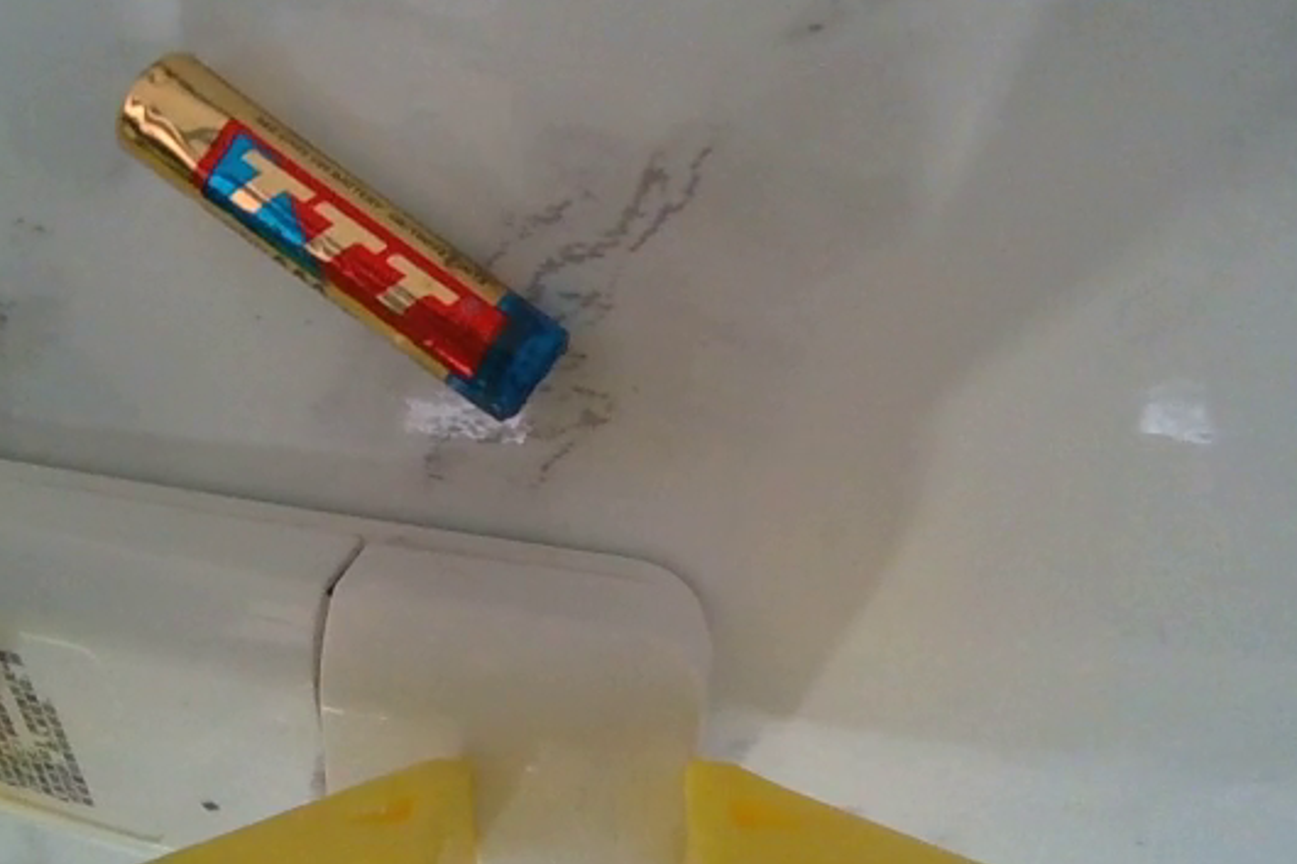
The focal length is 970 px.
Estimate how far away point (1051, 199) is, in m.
0.072
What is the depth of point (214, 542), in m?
0.098
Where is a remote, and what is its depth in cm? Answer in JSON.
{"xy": [493, 654], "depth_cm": 8.8}
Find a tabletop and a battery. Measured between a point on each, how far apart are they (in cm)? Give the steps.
Tabletop: pixel (958, 214), depth ~ 7.4 cm
Battery: pixel (341, 248), depth ~ 8.0 cm
Difference in the image plane ~ 4.9 cm
Depth difference = 8.0 - 7.4 = 0.6 cm
Distance = sqrt(difference in the image plane**2 + depth difference**2) = sqrt(4.9**2 + 0.6**2) = 4.9 cm
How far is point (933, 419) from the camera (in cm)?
8.3
